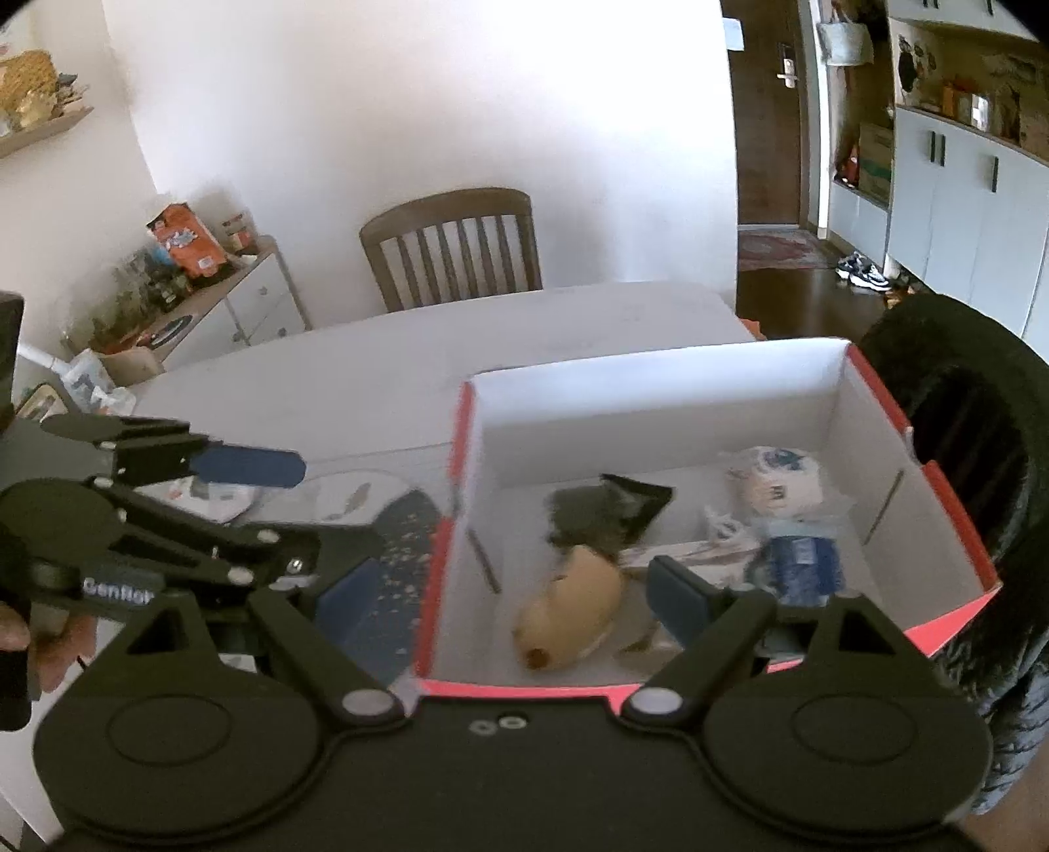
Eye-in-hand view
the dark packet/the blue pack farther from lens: the dark packet
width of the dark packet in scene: 6.9 centimeters
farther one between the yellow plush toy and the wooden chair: the wooden chair
